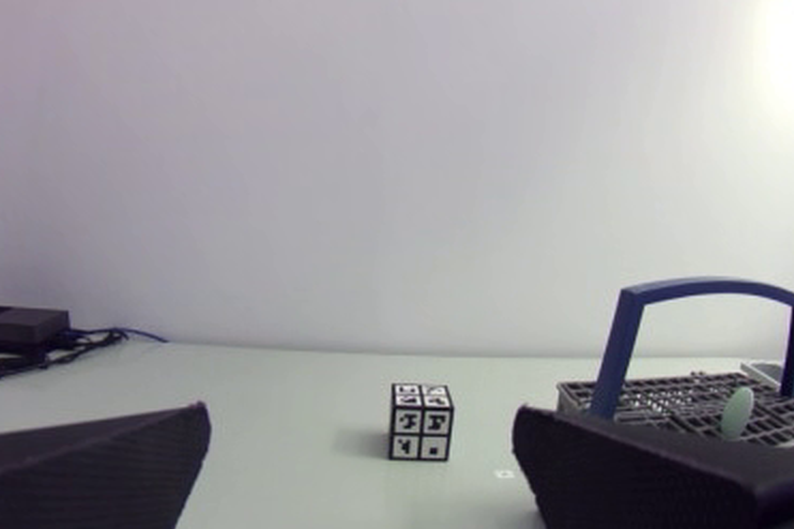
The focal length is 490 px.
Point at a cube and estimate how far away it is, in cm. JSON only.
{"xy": [420, 403], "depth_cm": 45.6}
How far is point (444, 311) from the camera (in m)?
0.801
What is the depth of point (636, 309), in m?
0.264
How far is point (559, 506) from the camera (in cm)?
8.2
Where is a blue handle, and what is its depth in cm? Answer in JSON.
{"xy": [640, 296], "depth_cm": 26.3}
